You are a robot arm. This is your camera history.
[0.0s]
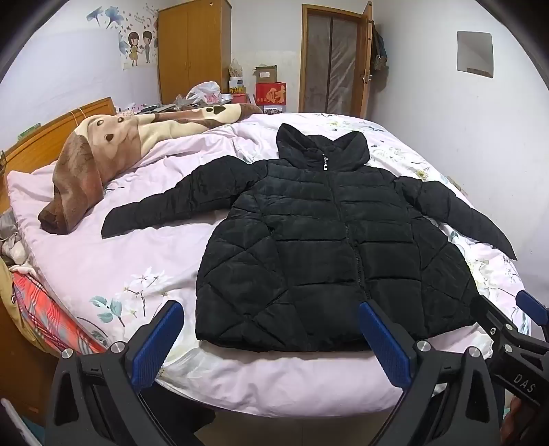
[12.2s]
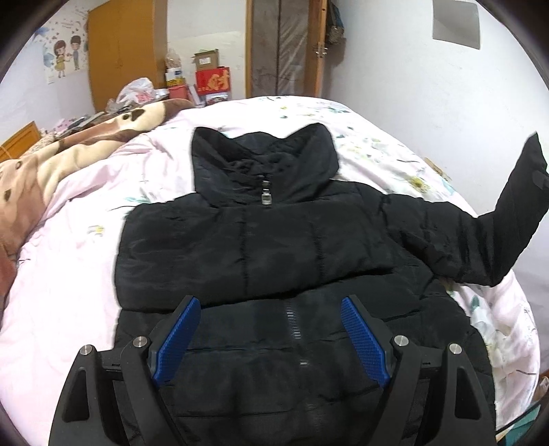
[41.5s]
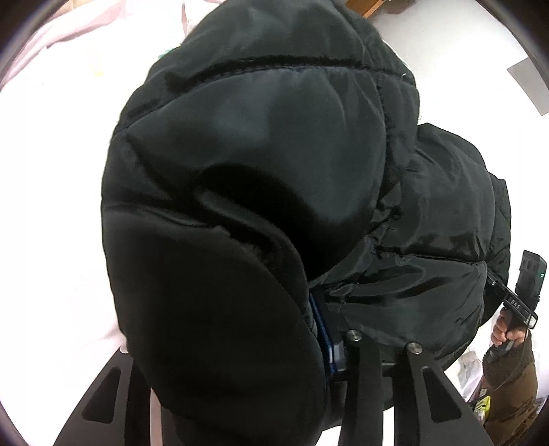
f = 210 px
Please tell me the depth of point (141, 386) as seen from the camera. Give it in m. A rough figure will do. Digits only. 0.05
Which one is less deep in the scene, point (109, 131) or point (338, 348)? point (338, 348)
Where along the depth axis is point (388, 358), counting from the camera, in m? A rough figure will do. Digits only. 0.07
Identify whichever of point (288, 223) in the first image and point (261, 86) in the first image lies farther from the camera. point (261, 86) in the first image
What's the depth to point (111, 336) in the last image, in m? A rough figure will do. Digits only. 0.09
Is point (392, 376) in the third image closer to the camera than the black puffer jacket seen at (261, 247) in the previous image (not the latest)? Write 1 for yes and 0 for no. 1
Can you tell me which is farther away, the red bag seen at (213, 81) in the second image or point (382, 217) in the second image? red bag seen at (213, 81) in the second image
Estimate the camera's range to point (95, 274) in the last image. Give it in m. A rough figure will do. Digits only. 0.09
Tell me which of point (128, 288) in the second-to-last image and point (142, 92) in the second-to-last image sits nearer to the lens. point (128, 288) in the second-to-last image
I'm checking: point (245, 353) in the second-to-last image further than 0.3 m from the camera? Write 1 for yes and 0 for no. 0
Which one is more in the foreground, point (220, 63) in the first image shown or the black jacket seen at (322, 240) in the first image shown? black jacket seen at (322, 240) in the first image shown
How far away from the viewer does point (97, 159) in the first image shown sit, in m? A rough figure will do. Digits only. 0.55
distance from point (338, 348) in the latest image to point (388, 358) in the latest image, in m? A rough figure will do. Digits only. 0.02
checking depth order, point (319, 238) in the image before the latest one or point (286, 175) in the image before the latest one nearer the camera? point (319, 238) in the image before the latest one
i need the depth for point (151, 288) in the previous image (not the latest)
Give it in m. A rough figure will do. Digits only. 0.24
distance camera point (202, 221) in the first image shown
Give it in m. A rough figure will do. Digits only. 0.47
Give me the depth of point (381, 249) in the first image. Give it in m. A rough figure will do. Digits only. 0.34
